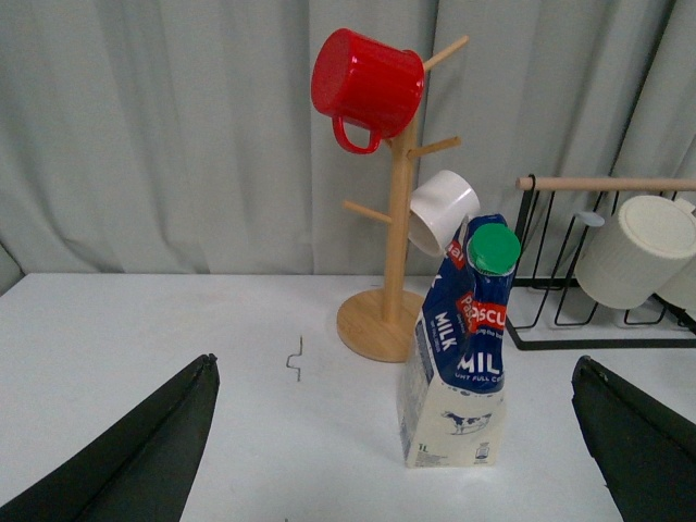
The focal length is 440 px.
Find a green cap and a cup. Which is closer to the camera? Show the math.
Green cap: at (494, 245), depth ≈ 26.0 cm
Cup: at (368, 82), depth ≈ 31.8 cm
Compare the depths: 26.0 < 31.8
Answer: green cap
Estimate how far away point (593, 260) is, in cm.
44.6
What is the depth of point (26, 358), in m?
0.465
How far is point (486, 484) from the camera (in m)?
0.347
